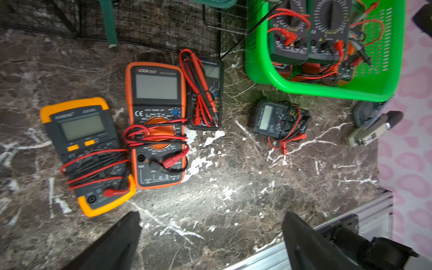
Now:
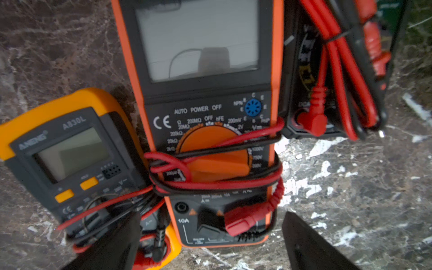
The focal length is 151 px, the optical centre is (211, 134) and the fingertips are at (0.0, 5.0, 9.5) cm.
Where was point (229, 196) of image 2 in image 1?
[165, 150]
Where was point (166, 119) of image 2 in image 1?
[141, 112]
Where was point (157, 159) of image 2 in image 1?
[135, 128]
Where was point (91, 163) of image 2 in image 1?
[93, 132]
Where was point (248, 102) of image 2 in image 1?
[173, 110]
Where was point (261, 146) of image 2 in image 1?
[179, 126]
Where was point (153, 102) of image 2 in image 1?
[136, 105]
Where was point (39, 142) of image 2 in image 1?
[67, 117]
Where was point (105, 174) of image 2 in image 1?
[99, 139]
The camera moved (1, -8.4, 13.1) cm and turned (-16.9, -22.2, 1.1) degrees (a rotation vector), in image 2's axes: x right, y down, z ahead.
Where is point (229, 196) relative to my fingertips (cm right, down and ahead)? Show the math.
Same point in image 1: (165, 150)
Lens distortion: small
Without the rotation = (165, 150) rotated by (16.9, 22.2, -1.1) degrees = (225, 105)
Shift in y = 105 − 196 = -91 px
Pixels from centre = 105 − 134 = -29 px
Depth = (focal length × move down − pixels from centre × move ahead) ÷ shift = (151 × (-8.4) − (-29) × 13.1) ÷ (-91) = (-1268.4 − (-379.9)) ÷ (-91) = -888.5 ÷ (-91) = 9.8 cm
Right of the camera ≈ 1.2 cm
Down from the camera ≈ 3.7 cm
Offset = (right, down, depth) − fingertips = (1.2, 3.7, 9.8) − (0.0, 5.0, 9.5) = (1.2, -1.3, 0.3) cm
Between the fingers? maybe
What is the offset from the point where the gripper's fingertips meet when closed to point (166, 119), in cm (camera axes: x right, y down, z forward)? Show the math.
Same point in image 1: (141, 112)
Lens distortion: small
Without the rotation = (141, 112) rotated by (16.9, 22.2, -1.1) degrees = (201, 68)
Shift in y = 68 − 119 = -51 px
Pixels from centre = 68 − 134 = -66 px
Depth = (focal length × move down − pixels from centre × move ahead) ÷ shift = (151 × (-8.4) − (-66) × 13.1) ÷ (-51) = (-1268.4 − (-864.6)) ÷ (-51) = -403.8 ÷ (-51) = 7.9 cm
Right of the camera = (x − centre x) × depth ÷ focal length = (166 − 211) × 7.9 ÷ 151 = -2.4 cm
Down from the camera = (y − centre y) × depth ÷ focal length = (119 − 134) × 7.9 ÷ 151 = -0.8 cm
Offset = (right, down, depth) − fingertips = (-2.4, -0.8, 7.9) − (0.0, 5.0, 9.5) = (-2.4, -5.8, -1.6) cm
Between the fingers? no
